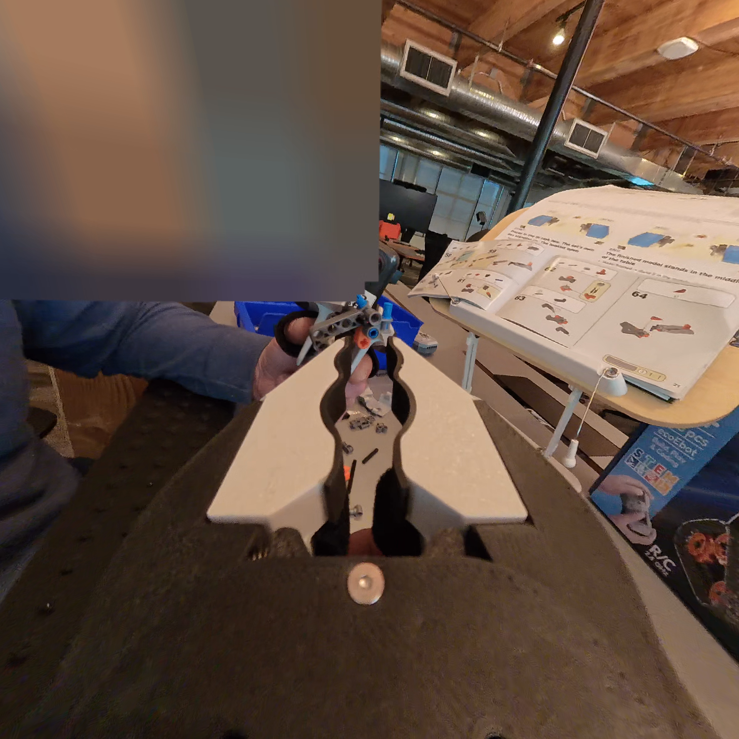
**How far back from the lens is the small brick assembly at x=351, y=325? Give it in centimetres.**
16.8 centimetres

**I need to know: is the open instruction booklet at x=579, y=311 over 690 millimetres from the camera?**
no

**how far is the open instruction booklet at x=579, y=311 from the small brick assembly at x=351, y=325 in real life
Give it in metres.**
0.291 metres

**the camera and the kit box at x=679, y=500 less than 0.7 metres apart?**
yes

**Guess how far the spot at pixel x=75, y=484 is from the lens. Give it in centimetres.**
28.3 centimetres

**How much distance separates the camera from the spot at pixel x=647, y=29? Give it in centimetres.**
309.2 centimetres

